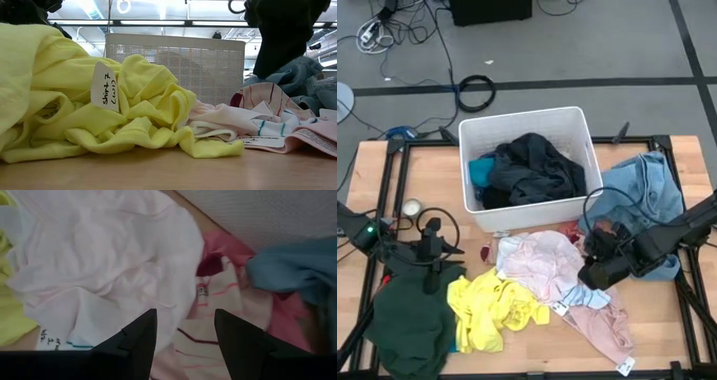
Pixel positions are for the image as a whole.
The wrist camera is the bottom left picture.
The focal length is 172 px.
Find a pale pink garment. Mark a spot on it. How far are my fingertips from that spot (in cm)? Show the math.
Where the fingertips would meet: at (186, 314), depth ~ 10.9 cm
Pale pink garment: at (105, 258), depth ~ 18.7 cm
Ahead = object depth - fingertip depth = 18.7 - 10.9 = 7.8 cm
Right of the fingertips ~ -8.1 cm
Down from the fingertips ~ -4.8 cm
Total distance = sqrt(ahead**2 + right**2 + down**2) = sqrt(7.8**2 + (-8.1)**2 + (-4.8)**2) = 12.2 cm
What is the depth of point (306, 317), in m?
0.199
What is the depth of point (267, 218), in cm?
16.6
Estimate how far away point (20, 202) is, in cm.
17.7
